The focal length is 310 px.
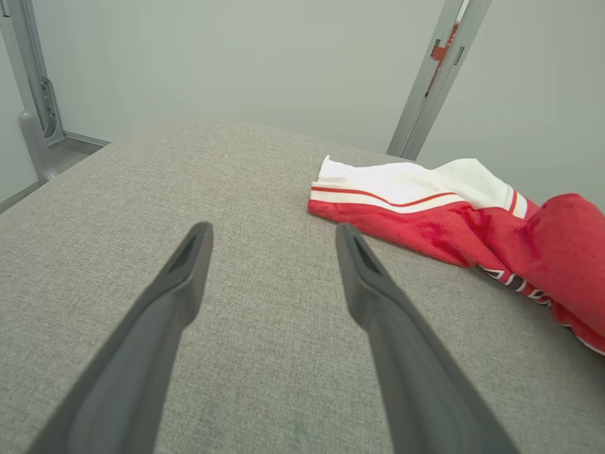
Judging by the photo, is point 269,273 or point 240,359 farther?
point 269,273

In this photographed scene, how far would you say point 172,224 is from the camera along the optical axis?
9.76 inches

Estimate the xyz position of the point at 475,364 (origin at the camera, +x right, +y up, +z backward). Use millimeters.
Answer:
(110, -88, -212)

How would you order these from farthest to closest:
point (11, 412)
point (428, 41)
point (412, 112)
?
point (412, 112), point (428, 41), point (11, 412)

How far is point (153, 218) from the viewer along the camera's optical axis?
0.821 ft

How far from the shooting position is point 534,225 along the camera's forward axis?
0.26m

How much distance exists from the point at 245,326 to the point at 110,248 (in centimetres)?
12.0

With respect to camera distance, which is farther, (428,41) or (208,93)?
(208,93)

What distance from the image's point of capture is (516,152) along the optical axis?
73.3 centimetres

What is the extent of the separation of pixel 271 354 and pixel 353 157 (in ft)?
0.99

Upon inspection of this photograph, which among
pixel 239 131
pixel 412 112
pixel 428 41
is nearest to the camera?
pixel 239 131

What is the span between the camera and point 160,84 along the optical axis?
2.452ft

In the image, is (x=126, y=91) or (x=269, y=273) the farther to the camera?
(x=126, y=91)

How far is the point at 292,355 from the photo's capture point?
190 millimetres

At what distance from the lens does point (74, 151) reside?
0.90m

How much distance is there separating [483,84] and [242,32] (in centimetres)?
52.1

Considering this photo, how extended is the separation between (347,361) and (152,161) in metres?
0.28

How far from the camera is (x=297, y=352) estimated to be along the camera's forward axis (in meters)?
0.19

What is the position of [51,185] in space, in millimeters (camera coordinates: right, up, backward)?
(-255, 42, -280)

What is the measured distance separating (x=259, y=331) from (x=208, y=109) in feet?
2.35

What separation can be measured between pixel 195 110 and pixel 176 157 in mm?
513

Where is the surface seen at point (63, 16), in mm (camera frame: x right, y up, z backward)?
(-598, 533, -672)

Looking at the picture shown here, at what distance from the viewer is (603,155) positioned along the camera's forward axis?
709mm
